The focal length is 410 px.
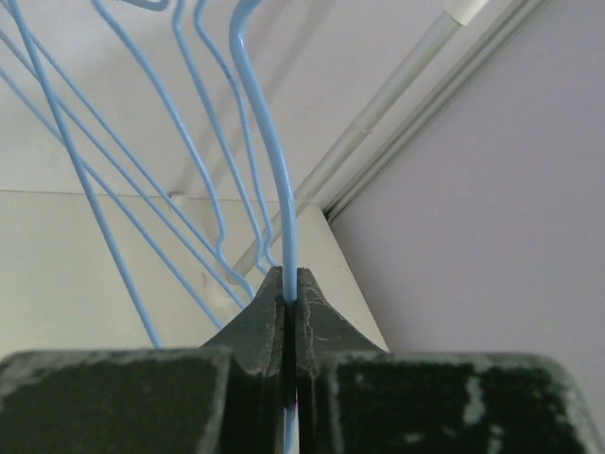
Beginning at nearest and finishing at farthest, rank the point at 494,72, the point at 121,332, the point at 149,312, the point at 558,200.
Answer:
the point at 121,332 → the point at 149,312 → the point at 558,200 → the point at 494,72

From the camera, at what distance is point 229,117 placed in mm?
614

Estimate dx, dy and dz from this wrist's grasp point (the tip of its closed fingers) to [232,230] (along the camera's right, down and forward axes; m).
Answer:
(-0.126, -0.012, 0.599)

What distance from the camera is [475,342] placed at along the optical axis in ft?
2.33

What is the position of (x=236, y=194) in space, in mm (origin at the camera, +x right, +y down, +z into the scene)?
(-128, -63, 791)

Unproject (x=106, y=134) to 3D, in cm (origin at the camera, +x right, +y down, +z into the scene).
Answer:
(-26.9, -12.6, 54.9)

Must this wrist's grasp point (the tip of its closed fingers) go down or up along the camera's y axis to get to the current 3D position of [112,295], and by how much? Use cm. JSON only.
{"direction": "down", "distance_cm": 7.7}

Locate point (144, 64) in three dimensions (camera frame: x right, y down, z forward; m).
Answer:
(-0.192, -0.197, 0.487)

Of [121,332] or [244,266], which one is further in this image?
[244,266]

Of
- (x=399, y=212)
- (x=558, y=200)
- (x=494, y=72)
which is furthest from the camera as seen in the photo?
(x=399, y=212)

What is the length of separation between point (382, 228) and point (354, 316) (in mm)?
196

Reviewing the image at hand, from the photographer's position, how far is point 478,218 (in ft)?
2.32

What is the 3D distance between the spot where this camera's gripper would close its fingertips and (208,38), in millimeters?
427

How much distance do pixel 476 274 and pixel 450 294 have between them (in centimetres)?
6.3

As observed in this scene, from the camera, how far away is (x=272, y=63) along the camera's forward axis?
55.9cm

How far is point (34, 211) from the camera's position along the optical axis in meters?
0.57

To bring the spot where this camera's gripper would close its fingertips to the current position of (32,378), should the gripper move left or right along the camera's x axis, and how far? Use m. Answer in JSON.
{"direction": "left", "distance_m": 0.018}

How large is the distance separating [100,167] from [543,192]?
67.5cm

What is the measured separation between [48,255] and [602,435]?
81.0cm

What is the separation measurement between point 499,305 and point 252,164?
481 millimetres

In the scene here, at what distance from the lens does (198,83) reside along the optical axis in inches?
21.19

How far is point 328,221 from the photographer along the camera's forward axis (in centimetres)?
96.3

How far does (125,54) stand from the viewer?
468 mm

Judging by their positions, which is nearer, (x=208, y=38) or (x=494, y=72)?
(x=208, y=38)

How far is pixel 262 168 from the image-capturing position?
745 millimetres

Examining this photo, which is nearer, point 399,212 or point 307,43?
point 307,43

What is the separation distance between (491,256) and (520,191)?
11.7 cm
